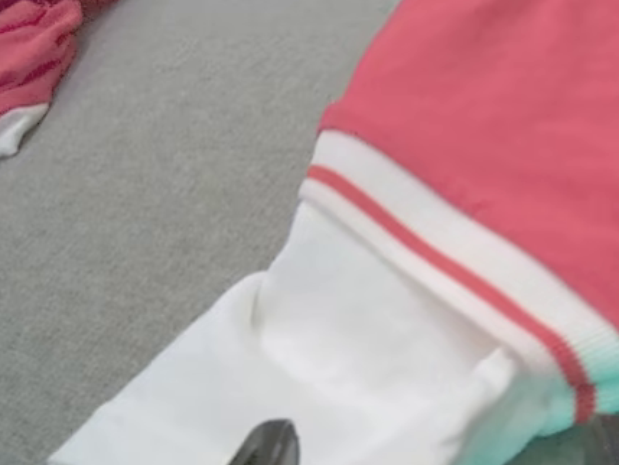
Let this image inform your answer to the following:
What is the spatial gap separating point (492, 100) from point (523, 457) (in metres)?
0.09

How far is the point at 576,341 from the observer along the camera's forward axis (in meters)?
0.12

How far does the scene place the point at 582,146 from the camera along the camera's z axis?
0.17 m

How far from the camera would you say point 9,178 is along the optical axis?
0.975 feet

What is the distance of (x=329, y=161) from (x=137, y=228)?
87 millimetres

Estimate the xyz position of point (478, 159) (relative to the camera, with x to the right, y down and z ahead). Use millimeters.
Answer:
(38, -17, 164)

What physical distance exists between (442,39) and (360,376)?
100 millimetres

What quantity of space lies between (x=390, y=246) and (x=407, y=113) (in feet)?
0.13

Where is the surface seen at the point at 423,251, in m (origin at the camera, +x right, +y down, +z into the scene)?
(0.023, 0.004, 0.147)

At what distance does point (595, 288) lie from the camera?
129 millimetres

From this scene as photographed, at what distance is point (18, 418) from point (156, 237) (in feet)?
0.21

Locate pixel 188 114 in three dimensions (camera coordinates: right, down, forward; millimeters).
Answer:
(-42, -41, 283)

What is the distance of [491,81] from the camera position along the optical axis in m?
0.19

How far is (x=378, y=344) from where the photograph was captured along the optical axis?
143 millimetres

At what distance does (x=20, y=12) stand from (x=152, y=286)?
0.695 ft

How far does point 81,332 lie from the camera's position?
8.14 inches

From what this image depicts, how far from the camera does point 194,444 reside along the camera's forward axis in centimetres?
14.1

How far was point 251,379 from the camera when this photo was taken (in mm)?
149
